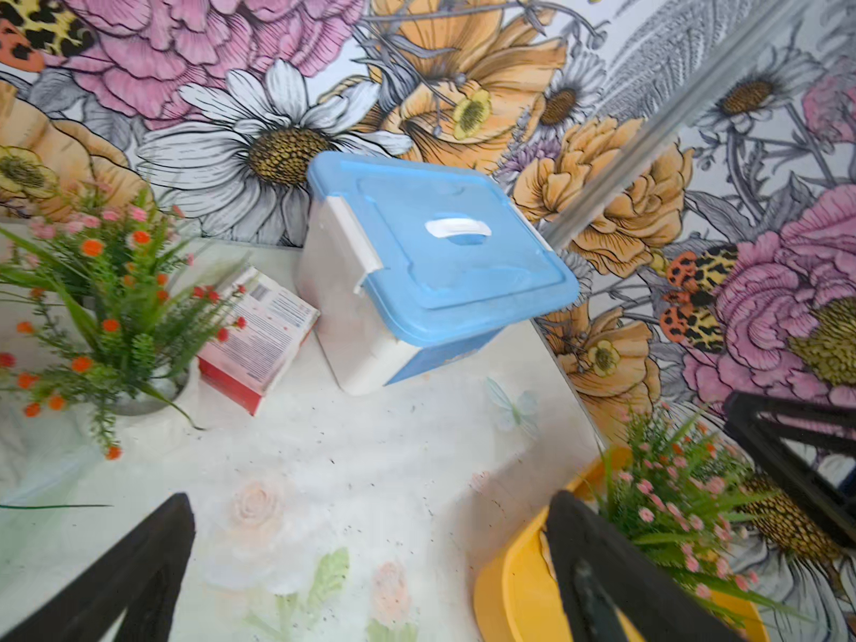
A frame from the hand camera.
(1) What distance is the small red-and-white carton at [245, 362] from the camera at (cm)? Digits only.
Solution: 37.0
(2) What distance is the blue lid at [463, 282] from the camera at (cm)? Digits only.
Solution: 37.5
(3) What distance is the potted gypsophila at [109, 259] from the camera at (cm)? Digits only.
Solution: 24.5
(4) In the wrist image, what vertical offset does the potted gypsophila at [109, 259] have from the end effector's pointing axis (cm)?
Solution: 0.6 up
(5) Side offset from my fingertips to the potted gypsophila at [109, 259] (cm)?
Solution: 18.0 left
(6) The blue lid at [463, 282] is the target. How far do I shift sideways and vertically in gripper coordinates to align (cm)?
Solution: 9.1 right, 5.6 down
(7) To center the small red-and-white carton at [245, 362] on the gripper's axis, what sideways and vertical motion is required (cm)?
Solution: 13.3 left, 12.3 down
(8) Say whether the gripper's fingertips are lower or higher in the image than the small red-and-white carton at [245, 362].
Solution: lower
